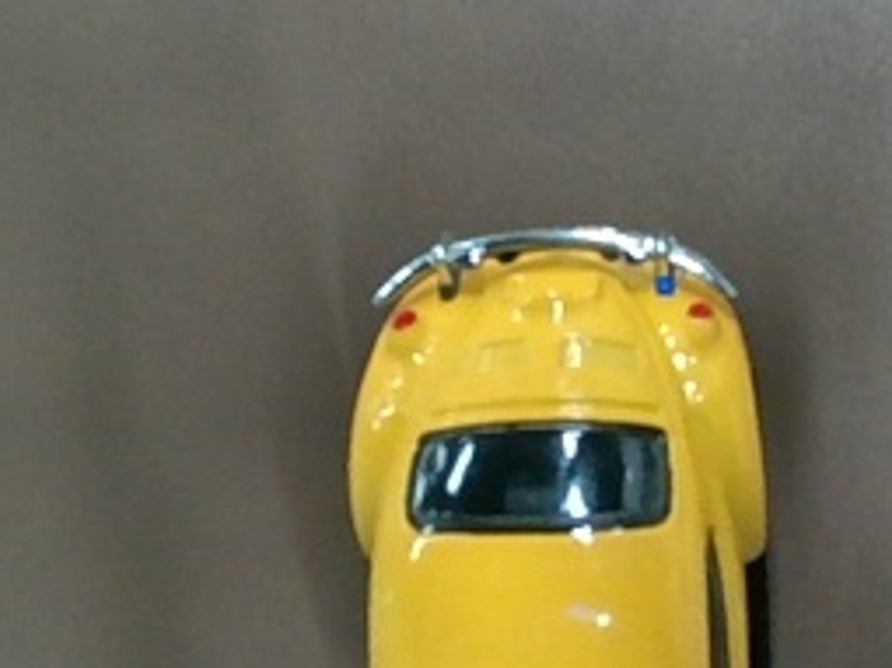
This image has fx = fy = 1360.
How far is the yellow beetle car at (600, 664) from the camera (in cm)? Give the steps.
True size ≈ 3.6 cm
Edges: (372, 664), (746, 664)
Apparent size = 746 − 372 = 374 px
Distance from the camera = focal length × true size ÷ apparent size = 1360 × 3.6 ÷ 374 = 13.1 cm
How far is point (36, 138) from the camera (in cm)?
16.3
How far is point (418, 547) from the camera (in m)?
0.126
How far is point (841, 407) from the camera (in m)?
0.158
